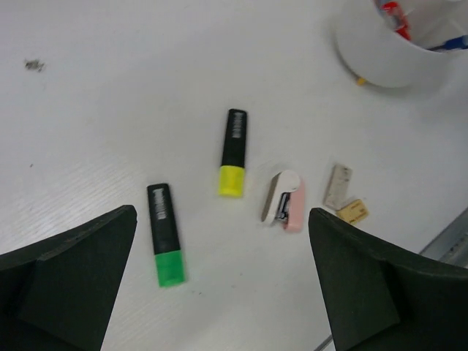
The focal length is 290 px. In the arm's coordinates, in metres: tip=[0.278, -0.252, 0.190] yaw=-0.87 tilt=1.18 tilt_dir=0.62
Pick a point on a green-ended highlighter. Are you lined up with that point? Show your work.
Green-ended highlighter: pixel (164, 234)
Going straight down, the gripper lands at: (197, 238)
Offset right in the image ~ -0.034 m
Offset up in the image ~ 0.002 m
Image right, in the arm's axes = (cos(yaw), sin(yaw)) = (cos(-0.87), sin(-0.87)) = (0.645, -0.764)
Image up, in the arm's axes = (-sin(yaw), cos(yaw)) = (0.764, 0.645)
Move = offset right * image right + offset up * image up = -0.034 * (0.645, -0.764) + 0.002 * (0.764, 0.645) = (-0.020, 0.027) m
Target = tip + move = (0.278, -0.252) + (-0.020, 0.027) = (0.258, -0.225) m
Distance to move = sqrt((-0.020)**2 + 0.027**2) = 0.034 m
Lined up (within 0.02 m)? 0.034 >= 0.02, so no
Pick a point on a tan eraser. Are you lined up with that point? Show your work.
Tan eraser: pixel (352, 210)
Going straight down, the gripper lands at: (197, 238)
Offset right in the image ~ 0.178 m
Offset up in the image ~ 0.034 m
Image right, in the arm's axes = (cos(yaw), sin(yaw)) = (cos(-0.87), sin(-0.87)) = (0.645, -0.764)
Image up, in the arm's axes = (-sin(yaw), cos(yaw)) = (0.764, 0.645)
Move = offset right * image right + offset up * image up = 0.178 * (0.645, -0.764) + 0.034 * (0.764, 0.645) = (0.141, -0.114) m
Target = tip + move = (0.278, -0.252) + (0.141, -0.114) = (0.419, -0.366) m
Distance to move = sqrt(0.141**2 + (-0.114)**2) = 0.181 m
Lined up (within 0.02 m)? 0.181 >= 0.02, so no
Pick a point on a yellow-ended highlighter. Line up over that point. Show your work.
Yellow-ended highlighter: pixel (233, 152)
Going straight down, the gripper lands at: (197, 238)
Offset right in the image ~ 0.035 m
Offset up in the image ~ 0.095 m
Image right, in the arm's axes = (cos(yaw), sin(yaw)) = (cos(-0.87), sin(-0.87)) = (0.645, -0.764)
Image up, in the arm's axes = (-sin(yaw), cos(yaw)) = (0.764, 0.645)
Move = offset right * image right + offset up * image up = 0.035 * (0.645, -0.764) + 0.095 * (0.764, 0.645) = (0.095, 0.035) m
Target = tip + move = (0.278, -0.252) + (0.095, 0.035) = (0.373, -0.217) m
Distance to move = sqrt(0.095**2 + 0.035**2) = 0.101 m
Already lined up (within 0.02 m)? 0.101 >= 0.02, so no
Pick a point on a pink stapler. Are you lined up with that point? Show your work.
Pink stapler: pixel (286, 201)
Going straight down, the gripper lands at: (197, 238)
Offset right in the image ~ 0.093 m
Offset up in the image ~ 0.041 m
Image right, in the arm's axes = (cos(yaw), sin(yaw)) = (cos(-0.87), sin(-0.87)) = (0.645, -0.764)
Image up, in the arm's axes = (-sin(yaw), cos(yaw)) = (0.764, 0.645)
Move = offset right * image right + offset up * image up = 0.093 * (0.645, -0.764) + 0.041 * (0.764, 0.645) = (0.091, -0.045) m
Target = tip + move = (0.278, -0.252) + (0.091, -0.045) = (0.369, -0.297) m
Distance to move = sqrt(0.091**2 + (-0.045)**2) = 0.102 m
Lined up (within 0.02 m)? 0.102 >= 0.02, so no
